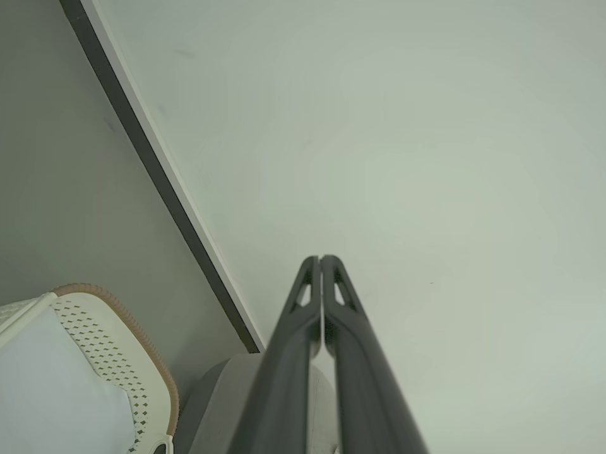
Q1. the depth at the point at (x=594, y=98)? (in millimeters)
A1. 504 millimeters

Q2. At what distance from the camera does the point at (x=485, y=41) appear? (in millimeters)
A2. 494 millimeters

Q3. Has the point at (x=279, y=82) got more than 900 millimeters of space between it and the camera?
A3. No

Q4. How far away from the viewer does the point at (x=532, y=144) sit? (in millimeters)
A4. 563 millimeters

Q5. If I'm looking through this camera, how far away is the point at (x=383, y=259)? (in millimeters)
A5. 749 millimeters

